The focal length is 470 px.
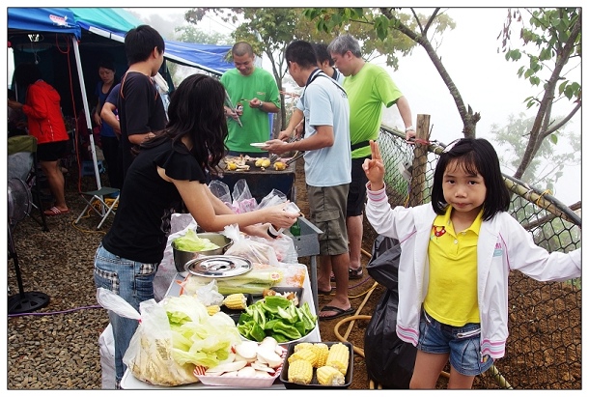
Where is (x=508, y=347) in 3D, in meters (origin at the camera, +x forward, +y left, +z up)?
(3.45, -1.58, -1.10)

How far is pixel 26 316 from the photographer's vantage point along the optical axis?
4.06m

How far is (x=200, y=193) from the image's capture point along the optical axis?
2.26m

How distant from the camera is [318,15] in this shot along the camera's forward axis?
357 cm

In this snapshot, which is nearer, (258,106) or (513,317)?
(513,317)

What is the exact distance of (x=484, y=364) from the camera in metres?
2.20

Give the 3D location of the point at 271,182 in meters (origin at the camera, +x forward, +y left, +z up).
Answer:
(5.04, 0.25, 0.18)

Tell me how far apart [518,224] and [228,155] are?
4282 millimetres

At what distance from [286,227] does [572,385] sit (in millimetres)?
2126

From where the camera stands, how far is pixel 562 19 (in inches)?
131

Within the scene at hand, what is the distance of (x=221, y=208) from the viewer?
2.96 m

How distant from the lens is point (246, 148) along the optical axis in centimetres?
596

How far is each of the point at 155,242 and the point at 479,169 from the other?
1598 millimetres

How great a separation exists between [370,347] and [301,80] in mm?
2300

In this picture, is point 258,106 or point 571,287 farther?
point 258,106

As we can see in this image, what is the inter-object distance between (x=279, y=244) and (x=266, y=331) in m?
0.99

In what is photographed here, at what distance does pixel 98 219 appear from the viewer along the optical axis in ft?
22.2

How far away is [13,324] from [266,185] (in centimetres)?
262

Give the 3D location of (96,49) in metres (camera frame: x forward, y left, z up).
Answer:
(9.36, 3.99, 2.99)

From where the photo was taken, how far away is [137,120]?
3541 millimetres

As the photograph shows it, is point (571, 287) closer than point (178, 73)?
Yes

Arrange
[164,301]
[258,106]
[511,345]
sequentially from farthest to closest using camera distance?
[258,106], [511,345], [164,301]

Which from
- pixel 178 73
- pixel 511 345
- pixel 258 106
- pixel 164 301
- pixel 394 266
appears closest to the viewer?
pixel 164 301
